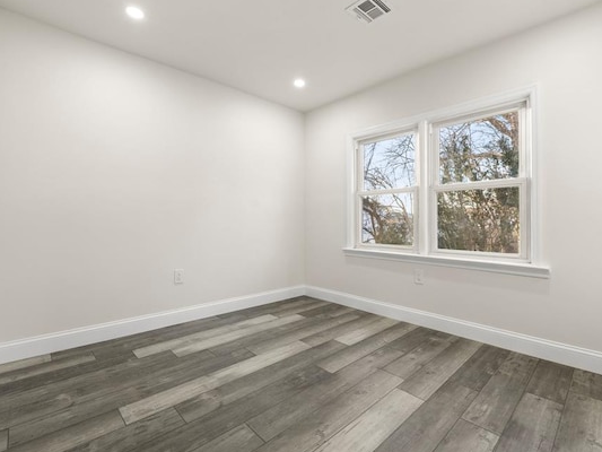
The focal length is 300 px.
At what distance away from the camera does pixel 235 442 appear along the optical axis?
1.42 meters

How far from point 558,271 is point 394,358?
1.35 m

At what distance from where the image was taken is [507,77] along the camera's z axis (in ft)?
7.77

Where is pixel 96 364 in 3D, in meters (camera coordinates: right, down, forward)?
(-1.43, 0.98, 2.24)

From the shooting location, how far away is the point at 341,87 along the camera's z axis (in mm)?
3401

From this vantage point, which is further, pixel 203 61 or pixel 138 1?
pixel 203 61

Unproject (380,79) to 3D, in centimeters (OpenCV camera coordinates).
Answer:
(84, -154, 318)

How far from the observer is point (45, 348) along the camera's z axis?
7.96 ft

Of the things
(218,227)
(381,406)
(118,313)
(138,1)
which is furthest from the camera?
(218,227)

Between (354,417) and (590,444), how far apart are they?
1.09 m

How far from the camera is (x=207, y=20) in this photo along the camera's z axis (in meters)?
2.38

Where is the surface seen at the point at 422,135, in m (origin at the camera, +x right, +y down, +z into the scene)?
(1.20, -0.88, 2.91)

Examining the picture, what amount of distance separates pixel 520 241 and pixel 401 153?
1431mm

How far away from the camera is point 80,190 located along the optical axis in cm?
259

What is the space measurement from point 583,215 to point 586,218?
0.10 ft

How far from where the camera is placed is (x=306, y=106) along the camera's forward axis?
13.1ft

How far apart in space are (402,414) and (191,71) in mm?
3417

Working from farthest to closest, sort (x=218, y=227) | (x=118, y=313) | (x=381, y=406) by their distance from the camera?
(x=218, y=227) > (x=118, y=313) > (x=381, y=406)

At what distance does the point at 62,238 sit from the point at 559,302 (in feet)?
12.5

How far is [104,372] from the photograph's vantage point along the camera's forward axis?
212cm

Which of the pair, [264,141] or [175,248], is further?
[264,141]

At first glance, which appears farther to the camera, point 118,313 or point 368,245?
point 368,245

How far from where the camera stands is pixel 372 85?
3326mm
